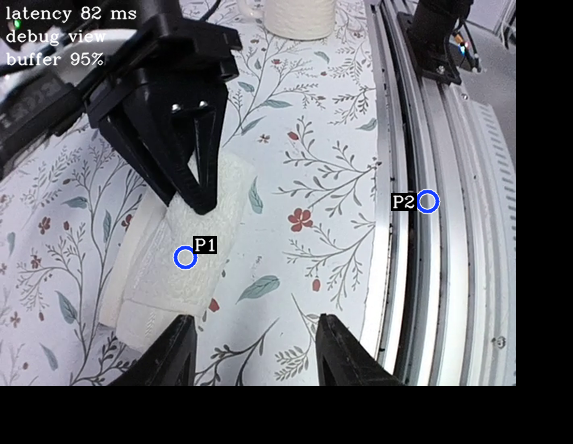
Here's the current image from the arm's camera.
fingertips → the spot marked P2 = 18.4 cm.
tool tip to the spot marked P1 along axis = 5.0 cm.
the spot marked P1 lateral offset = Left 3.8 cm.
